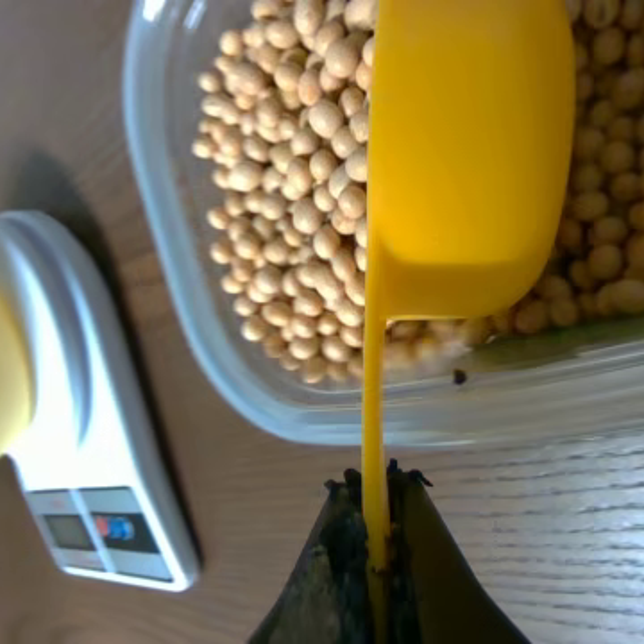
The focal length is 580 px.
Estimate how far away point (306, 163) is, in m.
0.137
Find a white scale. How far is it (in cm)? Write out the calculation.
Position in the image: (84, 453)
Endpoints: (4, 213), (129, 584)
Size in pixels = √((129 − 4)² + (584 − 213)²) = 391 px
Physical size ≈ 21.6 cm
Distance from the camera = focal length × physical size / size in pixels = 580 × 21.6 / 391 = 32.0 cm
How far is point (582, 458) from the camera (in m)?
0.167
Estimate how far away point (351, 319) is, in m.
0.133
